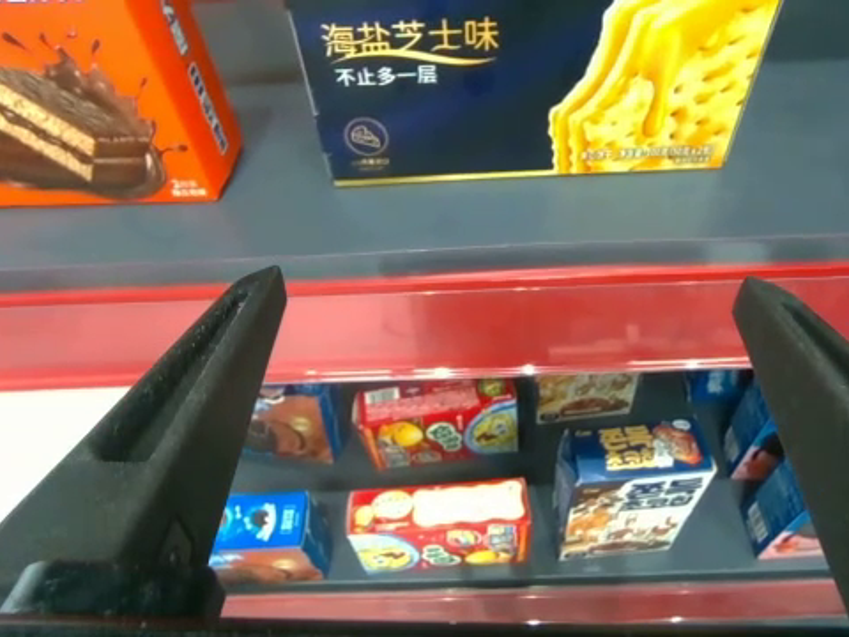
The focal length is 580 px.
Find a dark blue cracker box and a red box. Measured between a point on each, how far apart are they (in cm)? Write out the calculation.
Dark blue cracker box: pixel (273, 538), depth ≈ 51.8 cm
Red box: pixel (437, 524), depth ≈ 52.1 cm
Offset across the image ≈ 14.8 cm
Depth offset = 52.1 - 51.8 = 0.3 cm
Straight-line distance = √(offset across the image² + depth offset²) = √(14.8² + 0.3²) = 14.8 cm
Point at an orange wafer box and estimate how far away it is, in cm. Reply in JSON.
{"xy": [64, 108], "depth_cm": 25.1}
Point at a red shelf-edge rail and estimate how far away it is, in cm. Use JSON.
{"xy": [579, 319], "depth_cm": 24.6}
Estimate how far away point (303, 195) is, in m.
0.291
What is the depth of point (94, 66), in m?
0.237
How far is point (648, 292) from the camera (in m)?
0.243
